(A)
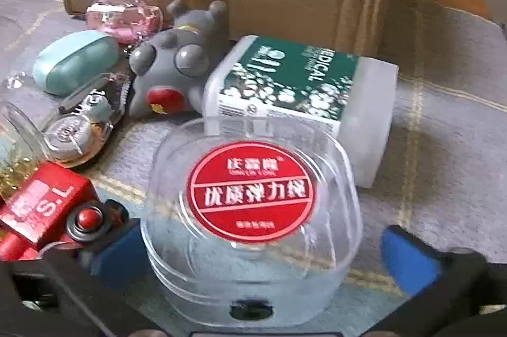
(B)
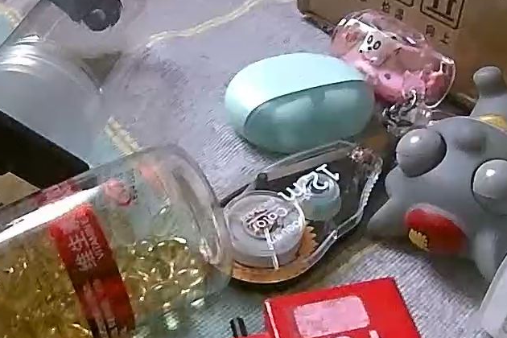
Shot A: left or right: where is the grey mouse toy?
left
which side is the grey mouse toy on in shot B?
right
